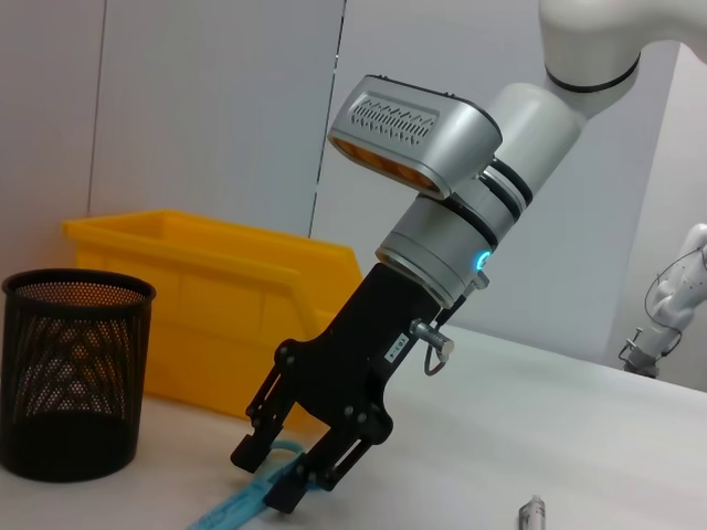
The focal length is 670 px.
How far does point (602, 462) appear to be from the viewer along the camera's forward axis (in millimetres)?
525

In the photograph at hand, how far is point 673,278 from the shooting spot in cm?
188.7

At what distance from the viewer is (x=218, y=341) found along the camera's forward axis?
48.1 centimetres

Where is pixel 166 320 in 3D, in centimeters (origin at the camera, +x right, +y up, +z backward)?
(-13.0, -3.9, -48.8)

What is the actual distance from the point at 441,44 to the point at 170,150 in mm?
385

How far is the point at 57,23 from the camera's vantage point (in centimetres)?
48.7

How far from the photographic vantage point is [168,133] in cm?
62.2

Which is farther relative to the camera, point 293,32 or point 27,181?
point 293,32

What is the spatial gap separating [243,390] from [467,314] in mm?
444

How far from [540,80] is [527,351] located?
12.64 inches

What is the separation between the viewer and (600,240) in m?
0.80

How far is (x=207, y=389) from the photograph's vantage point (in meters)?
0.49

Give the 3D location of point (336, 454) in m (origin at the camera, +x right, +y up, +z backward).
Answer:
(-0.005, -0.103, -0.371)

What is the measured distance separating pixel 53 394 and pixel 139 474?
7.1 centimetres

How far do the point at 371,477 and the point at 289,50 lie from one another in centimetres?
52.3

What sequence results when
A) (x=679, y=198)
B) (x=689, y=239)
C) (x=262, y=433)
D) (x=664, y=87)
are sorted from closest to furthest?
1. (x=262, y=433)
2. (x=664, y=87)
3. (x=689, y=239)
4. (x=679, y=198)

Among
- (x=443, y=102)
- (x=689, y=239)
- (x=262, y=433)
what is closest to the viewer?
(x=443, y=102)

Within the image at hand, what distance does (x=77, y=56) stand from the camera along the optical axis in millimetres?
510

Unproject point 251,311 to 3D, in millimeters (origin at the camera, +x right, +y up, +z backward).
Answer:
(-66, -31, -469)

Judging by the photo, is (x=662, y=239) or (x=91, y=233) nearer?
(x=91, y=233)

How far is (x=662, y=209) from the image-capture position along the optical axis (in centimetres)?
230.6

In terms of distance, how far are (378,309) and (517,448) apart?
0.22 meters

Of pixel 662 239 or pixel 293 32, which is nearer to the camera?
pixel 293 32
